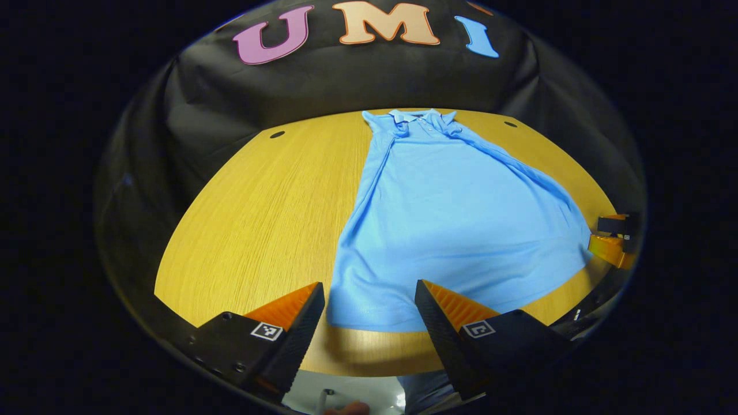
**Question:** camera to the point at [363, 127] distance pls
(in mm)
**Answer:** I'd say 430 millimetres.

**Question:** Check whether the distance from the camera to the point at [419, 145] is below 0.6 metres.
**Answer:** Yes.

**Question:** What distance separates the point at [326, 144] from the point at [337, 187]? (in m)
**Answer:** Just about 0.177 metres.

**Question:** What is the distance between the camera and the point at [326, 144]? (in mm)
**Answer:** Roughly 372 millimetres.

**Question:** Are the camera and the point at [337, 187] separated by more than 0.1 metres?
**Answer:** Yes.

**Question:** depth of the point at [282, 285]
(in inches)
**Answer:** It's roughly 6.2 inches from the lens.

